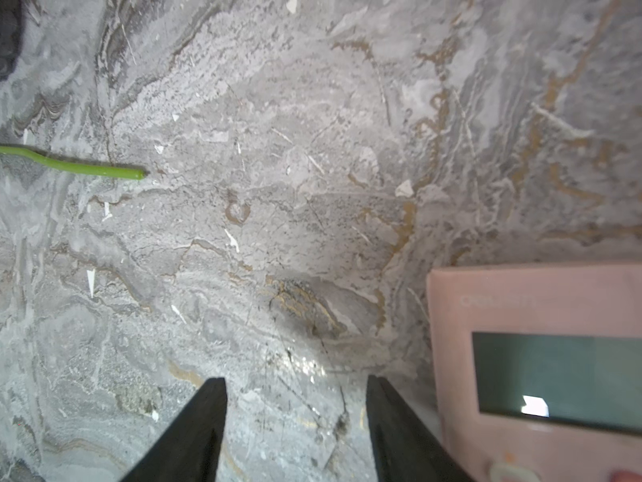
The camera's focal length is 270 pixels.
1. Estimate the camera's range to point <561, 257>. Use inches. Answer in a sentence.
The depth is 3.5in.
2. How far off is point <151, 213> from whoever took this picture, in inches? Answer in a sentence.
It's about 6.0in away.
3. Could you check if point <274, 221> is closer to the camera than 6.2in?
Yep
